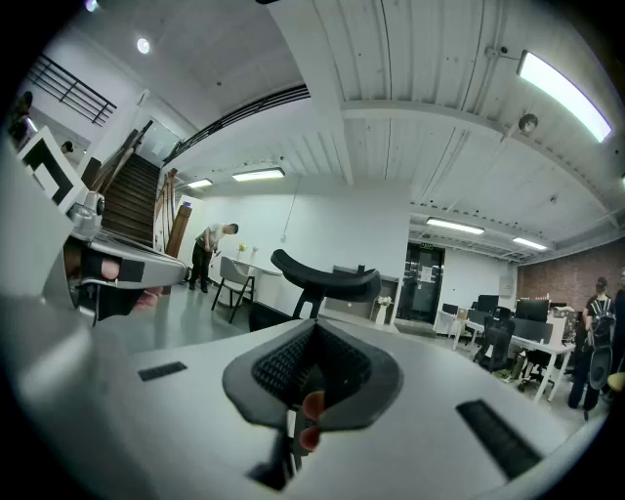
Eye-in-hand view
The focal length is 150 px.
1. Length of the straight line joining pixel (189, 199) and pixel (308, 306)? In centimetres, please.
441 centimetres.
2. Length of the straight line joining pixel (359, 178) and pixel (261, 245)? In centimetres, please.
212 centimetres.
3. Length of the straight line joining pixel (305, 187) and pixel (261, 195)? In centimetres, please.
100 centimetres.
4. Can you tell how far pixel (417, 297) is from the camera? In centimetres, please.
398 centimetres.
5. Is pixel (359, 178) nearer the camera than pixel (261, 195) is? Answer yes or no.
Yes.
